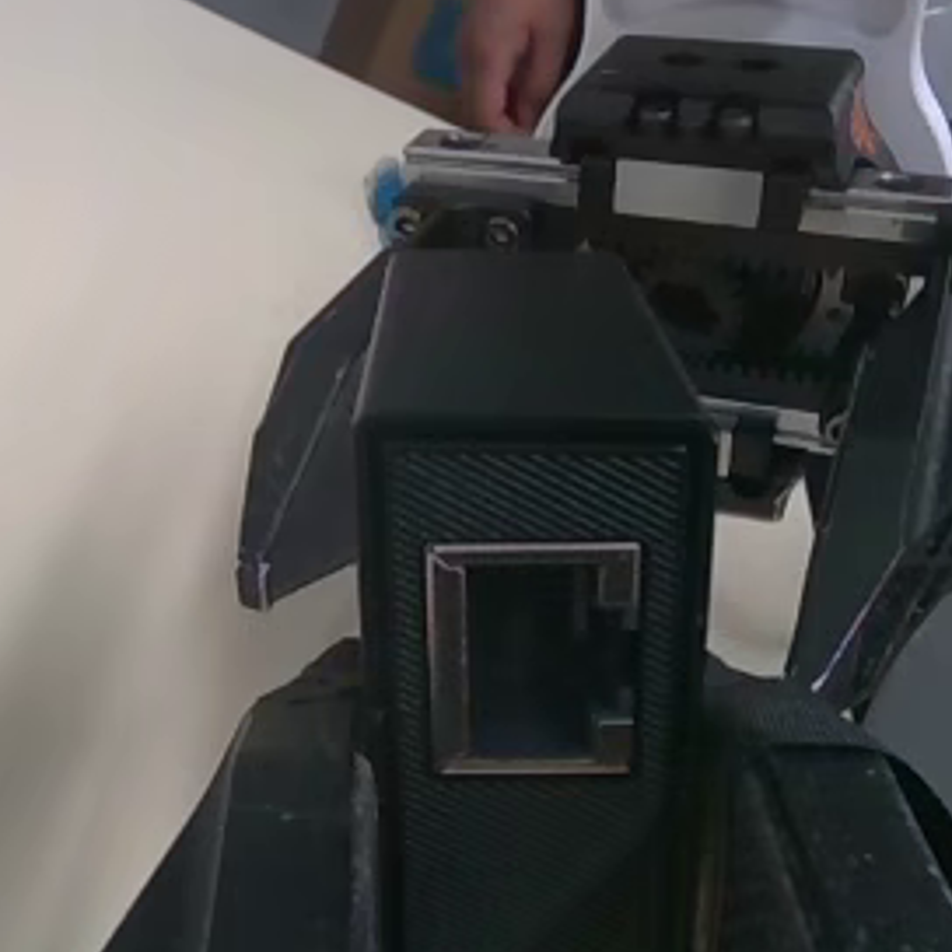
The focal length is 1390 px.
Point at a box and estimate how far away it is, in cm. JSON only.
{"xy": [530, 785], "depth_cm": 8.2}
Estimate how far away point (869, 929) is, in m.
0.064
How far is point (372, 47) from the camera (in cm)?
87.8
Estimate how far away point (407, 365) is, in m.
0.088
